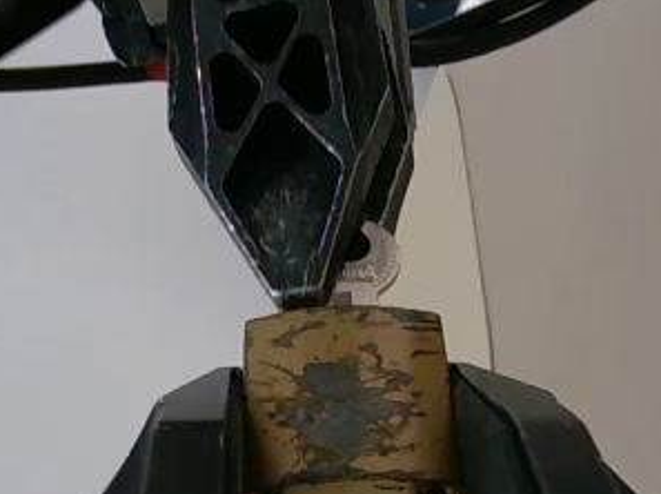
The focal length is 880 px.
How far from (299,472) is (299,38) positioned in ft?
0.167

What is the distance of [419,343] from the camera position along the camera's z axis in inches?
3.80

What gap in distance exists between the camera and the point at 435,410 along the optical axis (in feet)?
0.308

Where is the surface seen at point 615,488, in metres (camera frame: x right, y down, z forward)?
(0.023, 0.020, 0.072)

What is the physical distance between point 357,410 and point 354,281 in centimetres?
2.0

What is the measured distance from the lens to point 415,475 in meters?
0.089

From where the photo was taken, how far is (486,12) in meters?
0.192

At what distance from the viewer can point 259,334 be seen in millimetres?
98

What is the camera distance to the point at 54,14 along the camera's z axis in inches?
7.46

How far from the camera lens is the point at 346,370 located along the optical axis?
0.094 m

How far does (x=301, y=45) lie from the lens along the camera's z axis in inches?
4.23

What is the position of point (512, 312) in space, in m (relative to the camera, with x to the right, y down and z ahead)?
(0.091, 0.034, 0.447)

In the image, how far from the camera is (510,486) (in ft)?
0.248

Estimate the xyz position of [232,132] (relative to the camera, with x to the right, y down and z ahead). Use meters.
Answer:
(-0.012, -0.014, 0.108)
